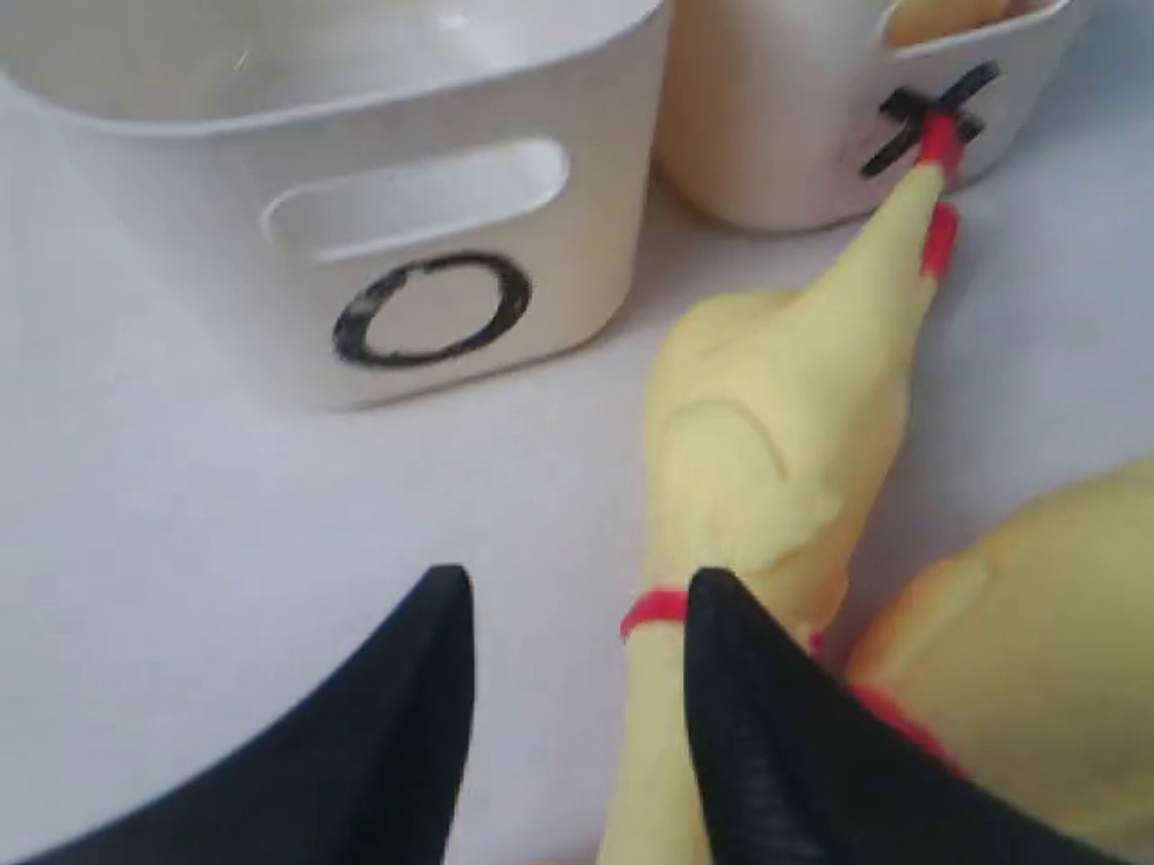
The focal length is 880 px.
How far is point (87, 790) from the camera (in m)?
0.253
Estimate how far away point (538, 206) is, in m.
0.249
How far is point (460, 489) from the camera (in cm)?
30.4
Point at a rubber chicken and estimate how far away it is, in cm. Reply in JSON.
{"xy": [779, 391], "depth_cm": 22.6}
